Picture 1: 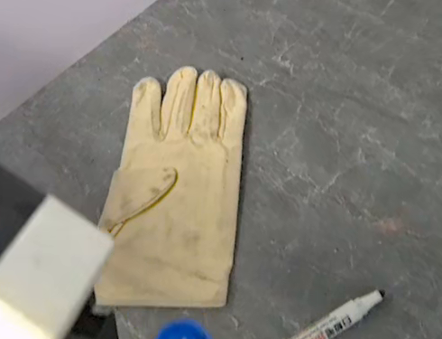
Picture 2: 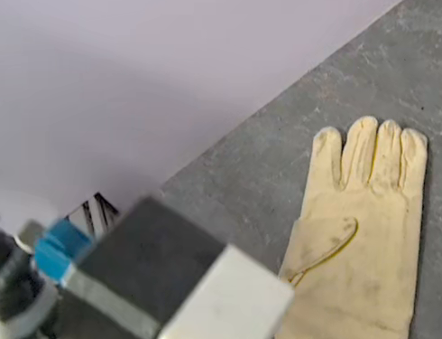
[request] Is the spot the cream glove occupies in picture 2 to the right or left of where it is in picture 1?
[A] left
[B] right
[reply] B
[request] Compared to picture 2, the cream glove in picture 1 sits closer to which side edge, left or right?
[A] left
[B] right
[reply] A
